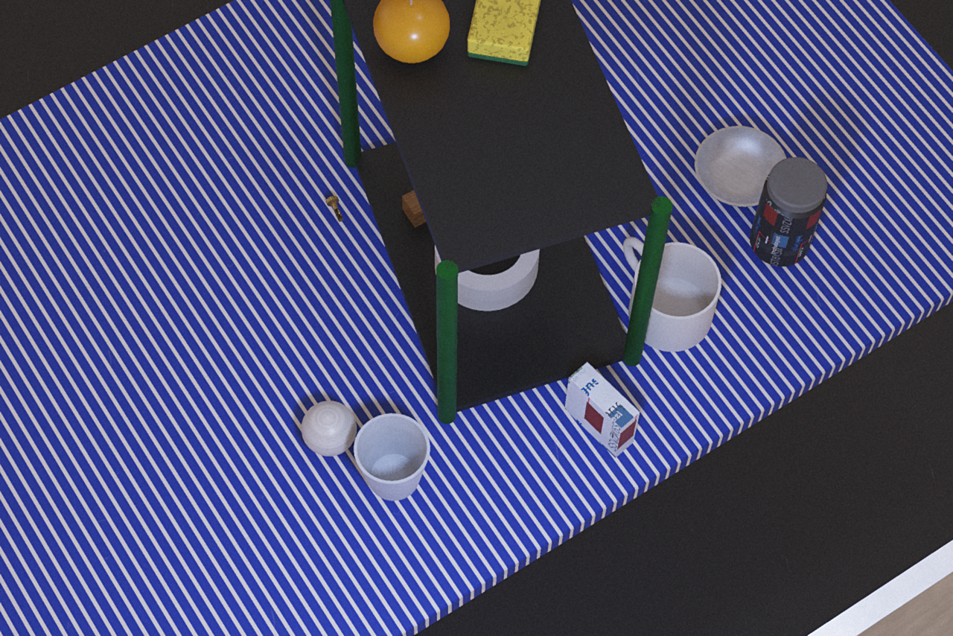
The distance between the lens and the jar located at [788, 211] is 2.04 m.
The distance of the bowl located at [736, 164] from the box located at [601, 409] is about 0.38 m.
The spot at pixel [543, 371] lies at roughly 2.07 m from the camera.
